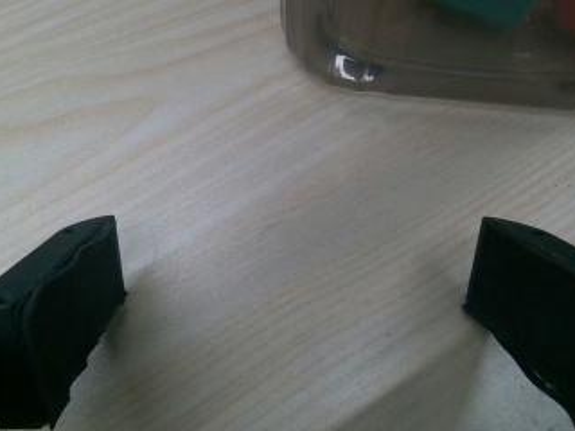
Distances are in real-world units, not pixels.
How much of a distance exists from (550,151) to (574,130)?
1.3 centimetres

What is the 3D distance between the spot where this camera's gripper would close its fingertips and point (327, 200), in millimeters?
16

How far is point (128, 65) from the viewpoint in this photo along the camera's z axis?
5.34 inches

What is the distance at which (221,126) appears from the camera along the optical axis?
126 mm

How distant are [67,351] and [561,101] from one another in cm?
16.1

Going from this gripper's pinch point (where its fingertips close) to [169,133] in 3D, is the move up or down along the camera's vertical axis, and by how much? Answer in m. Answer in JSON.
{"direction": "up", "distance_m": 0.034}

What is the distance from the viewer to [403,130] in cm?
12.9

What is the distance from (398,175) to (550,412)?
2.77 inches

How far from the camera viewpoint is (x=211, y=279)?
104 millimetres

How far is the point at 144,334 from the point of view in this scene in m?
0.097

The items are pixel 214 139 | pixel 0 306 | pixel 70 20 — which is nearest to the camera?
pixel 0 306

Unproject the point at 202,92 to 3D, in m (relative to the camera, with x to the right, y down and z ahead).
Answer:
(-0.029, -0.042, 0.132)

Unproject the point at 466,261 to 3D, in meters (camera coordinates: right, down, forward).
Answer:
(0.049, 0.013, 0.111)

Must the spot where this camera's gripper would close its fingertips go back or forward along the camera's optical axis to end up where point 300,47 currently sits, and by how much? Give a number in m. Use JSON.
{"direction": "forward", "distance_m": 0.028}

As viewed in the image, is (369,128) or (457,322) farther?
(369,128)

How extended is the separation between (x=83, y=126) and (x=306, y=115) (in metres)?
0.073

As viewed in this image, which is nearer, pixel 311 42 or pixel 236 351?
pixel 236 351

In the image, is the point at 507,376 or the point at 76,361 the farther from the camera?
the point at 507,376

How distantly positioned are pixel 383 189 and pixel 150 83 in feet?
0.284

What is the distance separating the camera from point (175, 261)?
106mm

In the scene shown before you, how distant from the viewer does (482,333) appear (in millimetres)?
103

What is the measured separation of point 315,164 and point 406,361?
61 mm

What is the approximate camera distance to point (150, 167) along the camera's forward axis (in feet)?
0.388

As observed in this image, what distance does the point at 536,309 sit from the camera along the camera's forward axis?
7.2 cm

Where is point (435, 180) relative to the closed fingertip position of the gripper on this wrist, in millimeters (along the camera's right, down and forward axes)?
(43, -18, 8)

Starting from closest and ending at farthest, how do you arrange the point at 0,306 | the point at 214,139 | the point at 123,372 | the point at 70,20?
1. the point at 0,306
2. the point at 123,372
3. the point at 214,139
4. the point at 70,20

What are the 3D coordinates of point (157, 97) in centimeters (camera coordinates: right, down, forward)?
(-4.5, -4.0, 13.0)
